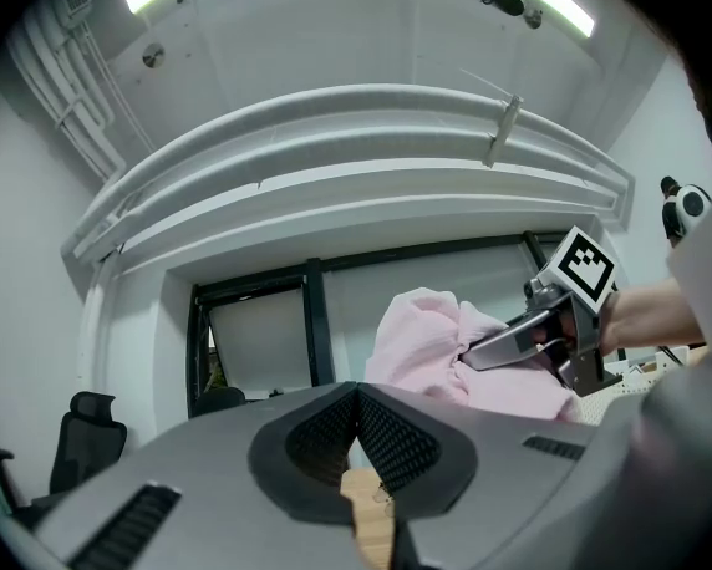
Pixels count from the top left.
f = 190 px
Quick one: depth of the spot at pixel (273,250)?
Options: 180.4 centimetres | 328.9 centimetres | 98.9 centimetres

98.9 centimetres

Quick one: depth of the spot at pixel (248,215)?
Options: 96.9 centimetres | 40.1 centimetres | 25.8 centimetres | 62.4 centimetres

96.9 centimetres

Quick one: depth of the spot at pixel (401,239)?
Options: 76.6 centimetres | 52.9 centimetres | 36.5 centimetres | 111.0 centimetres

111.0 centimetres

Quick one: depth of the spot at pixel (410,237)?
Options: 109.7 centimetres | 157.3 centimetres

109.7 centimetres

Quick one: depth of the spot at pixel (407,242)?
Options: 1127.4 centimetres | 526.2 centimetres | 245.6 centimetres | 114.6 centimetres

114.6 centimetres

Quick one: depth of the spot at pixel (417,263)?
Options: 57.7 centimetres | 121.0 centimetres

121.0 centimetres

